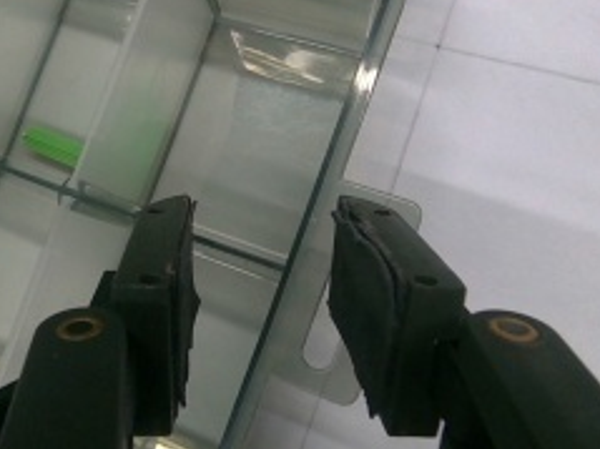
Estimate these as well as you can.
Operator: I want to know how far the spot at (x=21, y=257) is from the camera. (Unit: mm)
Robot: 150 mm.
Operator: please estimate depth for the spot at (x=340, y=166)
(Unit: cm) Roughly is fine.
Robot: 10 cm.
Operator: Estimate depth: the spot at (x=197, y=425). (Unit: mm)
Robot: 140 mm.
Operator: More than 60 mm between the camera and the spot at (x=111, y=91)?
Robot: Yes.
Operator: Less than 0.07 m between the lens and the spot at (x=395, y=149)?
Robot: No.
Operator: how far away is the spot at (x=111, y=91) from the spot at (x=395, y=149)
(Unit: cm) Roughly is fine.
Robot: 7 cm.
